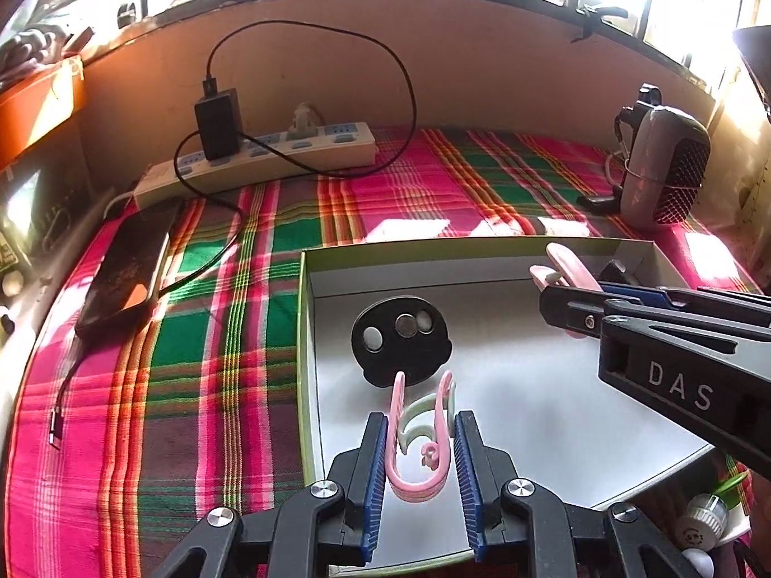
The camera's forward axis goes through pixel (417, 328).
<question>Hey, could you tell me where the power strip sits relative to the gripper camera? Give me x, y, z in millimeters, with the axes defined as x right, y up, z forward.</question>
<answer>[-68, 178, 284]</answer>
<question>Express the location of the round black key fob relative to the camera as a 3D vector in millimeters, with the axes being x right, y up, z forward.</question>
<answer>[-9, 0, 153]</answer>
